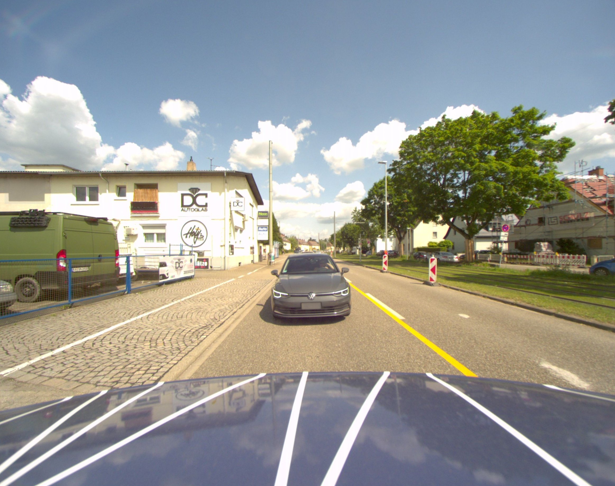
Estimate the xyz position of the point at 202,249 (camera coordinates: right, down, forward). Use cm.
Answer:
(-784, 48, 1780)

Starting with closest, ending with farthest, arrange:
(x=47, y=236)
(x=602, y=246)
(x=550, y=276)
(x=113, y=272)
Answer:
(x=47, y=236) < (x=113, y=272) < (x=550, y=276) < (x=602, y=246)

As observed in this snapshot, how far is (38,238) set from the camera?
6565mm

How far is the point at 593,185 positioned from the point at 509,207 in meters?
13.4

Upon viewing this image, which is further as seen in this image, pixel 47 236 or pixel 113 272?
pixel 113 272

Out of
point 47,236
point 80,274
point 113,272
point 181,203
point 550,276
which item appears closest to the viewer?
point 47,236

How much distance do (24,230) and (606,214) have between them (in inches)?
1601

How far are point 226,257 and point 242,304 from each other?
36.6ft

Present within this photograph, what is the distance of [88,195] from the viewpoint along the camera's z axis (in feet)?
59.3

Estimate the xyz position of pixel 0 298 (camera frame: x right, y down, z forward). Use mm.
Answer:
(-6588, 1190, 5075)

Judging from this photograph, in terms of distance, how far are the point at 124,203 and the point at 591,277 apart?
28.5 meters

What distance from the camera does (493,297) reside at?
7929 mm

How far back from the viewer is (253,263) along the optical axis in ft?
85.4

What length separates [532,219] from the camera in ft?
103

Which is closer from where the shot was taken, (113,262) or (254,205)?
(113,262)

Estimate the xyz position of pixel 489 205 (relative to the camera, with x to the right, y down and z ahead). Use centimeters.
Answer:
(1769, -358, 2369)

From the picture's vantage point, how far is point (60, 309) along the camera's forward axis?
6.37 meters

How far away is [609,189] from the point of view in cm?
2634

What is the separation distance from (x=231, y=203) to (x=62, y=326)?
13.9 metres

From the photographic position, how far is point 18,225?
6.52 m

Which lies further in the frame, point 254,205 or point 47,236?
point 254,205

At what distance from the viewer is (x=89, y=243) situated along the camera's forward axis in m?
7.50

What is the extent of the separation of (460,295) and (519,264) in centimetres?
2422
